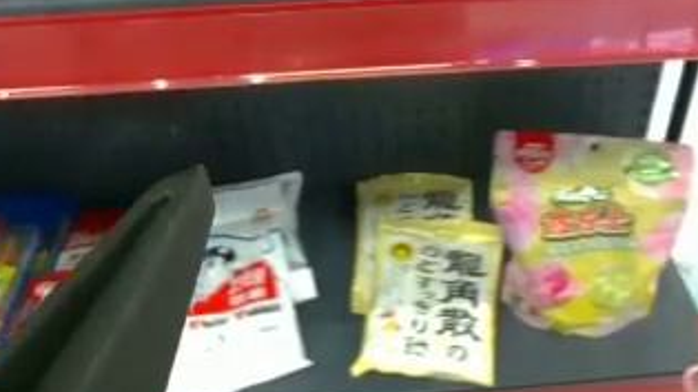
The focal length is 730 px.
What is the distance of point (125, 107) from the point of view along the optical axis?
32.55 inches

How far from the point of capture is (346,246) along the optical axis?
2.652 ft

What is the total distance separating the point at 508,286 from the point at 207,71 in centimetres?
43.1

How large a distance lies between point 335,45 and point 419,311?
38.4 cm

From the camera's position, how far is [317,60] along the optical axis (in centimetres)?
38.7

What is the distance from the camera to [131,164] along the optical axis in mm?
868

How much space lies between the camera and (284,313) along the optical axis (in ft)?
2.362

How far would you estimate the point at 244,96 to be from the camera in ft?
2.686

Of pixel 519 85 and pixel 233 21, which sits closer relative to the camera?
pixel 233 21

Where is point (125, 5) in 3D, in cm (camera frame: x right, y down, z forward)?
(-11.1, -9.5, 38.5)

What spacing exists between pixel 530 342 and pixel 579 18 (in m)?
0.405

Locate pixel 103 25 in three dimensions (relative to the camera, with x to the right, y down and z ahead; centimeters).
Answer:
(-12.1, -8.5, 38.4)

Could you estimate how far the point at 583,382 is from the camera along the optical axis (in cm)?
65.9

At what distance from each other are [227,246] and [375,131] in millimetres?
214

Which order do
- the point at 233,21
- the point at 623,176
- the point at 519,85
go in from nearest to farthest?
the point at 233,21 → the point at 623,176 → the point at 519,85

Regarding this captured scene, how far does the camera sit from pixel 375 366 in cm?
68.1

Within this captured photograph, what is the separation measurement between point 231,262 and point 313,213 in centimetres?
13.7

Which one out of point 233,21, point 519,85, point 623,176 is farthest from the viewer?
point 519,85

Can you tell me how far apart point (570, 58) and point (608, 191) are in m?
0.263

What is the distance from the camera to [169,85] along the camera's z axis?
395 mm

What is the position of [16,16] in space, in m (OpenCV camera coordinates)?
(-0.164, -0.089, 0.388)

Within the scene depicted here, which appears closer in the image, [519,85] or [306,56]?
[306,56]

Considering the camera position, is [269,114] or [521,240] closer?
[521,240]
